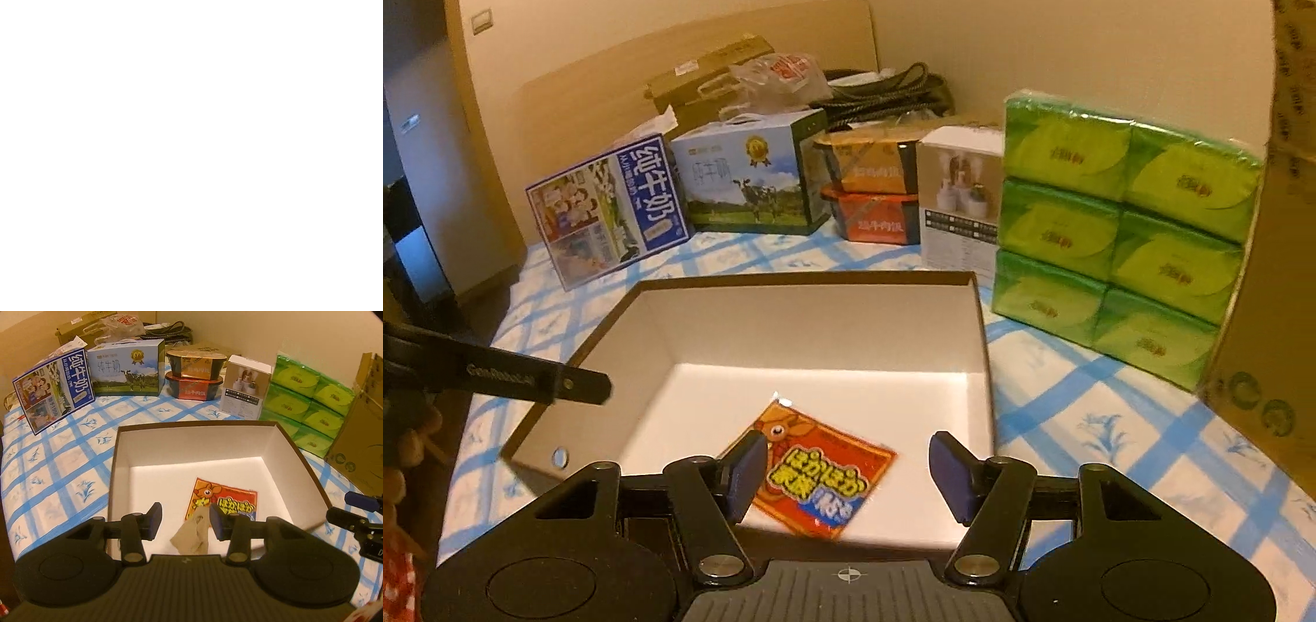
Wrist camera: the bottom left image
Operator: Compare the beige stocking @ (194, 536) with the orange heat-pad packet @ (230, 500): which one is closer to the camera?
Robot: the beige stocking
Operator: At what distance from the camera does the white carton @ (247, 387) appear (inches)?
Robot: 19.1 inches
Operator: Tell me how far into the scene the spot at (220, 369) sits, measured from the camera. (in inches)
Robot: 21.1 inches
